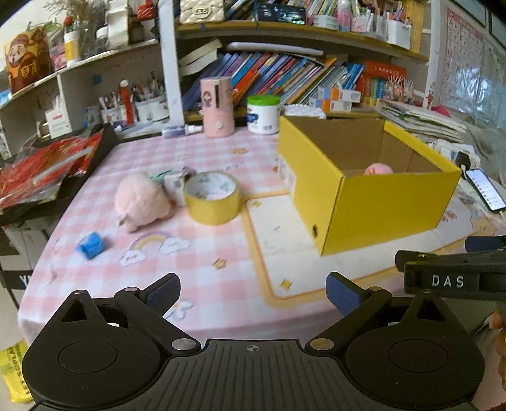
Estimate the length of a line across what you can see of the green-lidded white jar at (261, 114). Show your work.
Real size: about 8.9 cm
Opposite edges: (246, 114), (280, 114)
Size in pixels = 280 - 246 = 34 px
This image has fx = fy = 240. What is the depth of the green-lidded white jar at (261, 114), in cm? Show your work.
Depth = focal length * real size / size in pixels = 240 * 8.9 / 34 = 62.8 cm
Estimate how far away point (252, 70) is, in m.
0.64
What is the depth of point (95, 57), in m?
0.49
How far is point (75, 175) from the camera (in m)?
0.42
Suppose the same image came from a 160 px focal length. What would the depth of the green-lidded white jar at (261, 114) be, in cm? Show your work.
Depth = focal length * real size / size in pixels = 160 * 8.9 / 34 = 41.9 cm
